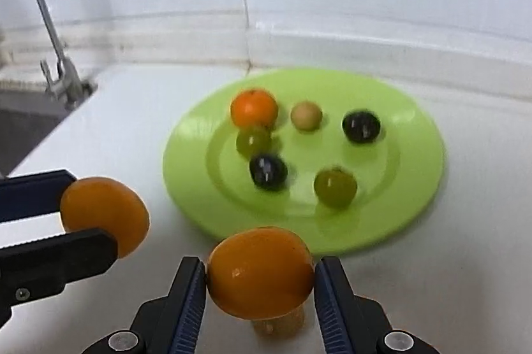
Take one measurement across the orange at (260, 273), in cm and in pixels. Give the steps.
Real size ≈ 2.9 cm
Edges: (257, 228), (264, 320)
Size in pixels = √((264 − 257)² + (320 − 228)²) = 92 px
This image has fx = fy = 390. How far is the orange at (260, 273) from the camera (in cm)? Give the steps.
Distance from the camera = focal length × real size / size in pixels = 390 × 2.9 / 92 = 12.3 cm
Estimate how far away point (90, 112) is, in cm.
42.1
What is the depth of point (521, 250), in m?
0.222
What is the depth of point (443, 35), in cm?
35.7
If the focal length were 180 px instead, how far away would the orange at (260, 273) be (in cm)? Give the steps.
Distance from the camera = focal length × real size / size in pixels = 180 × 2.9 / 92 = 5.7 cm
